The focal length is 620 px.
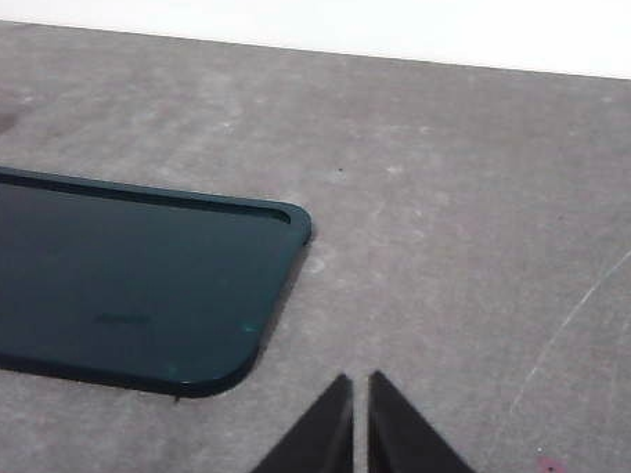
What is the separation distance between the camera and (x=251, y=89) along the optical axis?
60.0 cm

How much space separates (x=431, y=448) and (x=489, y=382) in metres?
0.207

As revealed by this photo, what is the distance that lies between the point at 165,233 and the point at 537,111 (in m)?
0.368

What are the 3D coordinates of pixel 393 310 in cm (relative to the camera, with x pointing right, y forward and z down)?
(4.1, 32.5, 3.9)

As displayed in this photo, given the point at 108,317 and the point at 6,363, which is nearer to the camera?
the point at 6,363

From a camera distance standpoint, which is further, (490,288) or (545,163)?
(545,163)

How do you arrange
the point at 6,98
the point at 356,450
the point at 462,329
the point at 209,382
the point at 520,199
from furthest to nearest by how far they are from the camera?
the point at 6,98 > the point at 520,199 > the point at 462,329 > the point at 209,382 > the point at 356,450

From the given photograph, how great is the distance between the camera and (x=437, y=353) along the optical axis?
11.77 inches

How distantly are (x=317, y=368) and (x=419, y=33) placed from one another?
488 mm

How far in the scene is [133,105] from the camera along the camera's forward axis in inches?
21.87

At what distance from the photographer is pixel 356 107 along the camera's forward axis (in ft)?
1.864

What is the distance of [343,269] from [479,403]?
0.380 feet

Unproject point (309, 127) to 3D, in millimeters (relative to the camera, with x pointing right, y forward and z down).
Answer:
(-5, 526, -91)

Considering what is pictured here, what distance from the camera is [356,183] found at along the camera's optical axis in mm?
446

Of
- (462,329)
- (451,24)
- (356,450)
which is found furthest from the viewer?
(451,24)

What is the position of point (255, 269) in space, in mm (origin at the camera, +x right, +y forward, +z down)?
(-33, 350, 18)

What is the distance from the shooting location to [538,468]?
24.3cm

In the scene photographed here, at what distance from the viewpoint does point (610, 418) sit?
0.265 metres

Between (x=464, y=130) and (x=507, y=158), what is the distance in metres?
0.057

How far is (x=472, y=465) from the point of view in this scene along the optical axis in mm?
245

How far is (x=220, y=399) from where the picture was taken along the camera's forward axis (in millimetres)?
275

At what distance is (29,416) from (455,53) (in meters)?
0.561

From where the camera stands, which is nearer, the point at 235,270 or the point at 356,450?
the point at 356,450
